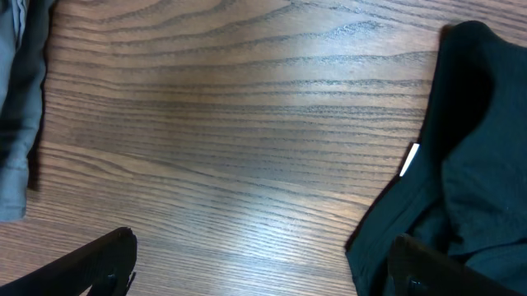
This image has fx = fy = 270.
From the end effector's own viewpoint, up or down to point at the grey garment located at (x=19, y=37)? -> up
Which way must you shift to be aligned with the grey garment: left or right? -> left
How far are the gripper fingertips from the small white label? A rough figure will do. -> approx. 15 cm
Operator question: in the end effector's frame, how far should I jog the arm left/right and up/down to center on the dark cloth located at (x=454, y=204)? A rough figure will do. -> 14 cm to the right and 5 cm down
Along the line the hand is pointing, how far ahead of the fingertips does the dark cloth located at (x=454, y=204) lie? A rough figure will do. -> approx. 9 cm
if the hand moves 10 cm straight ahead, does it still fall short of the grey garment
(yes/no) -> no
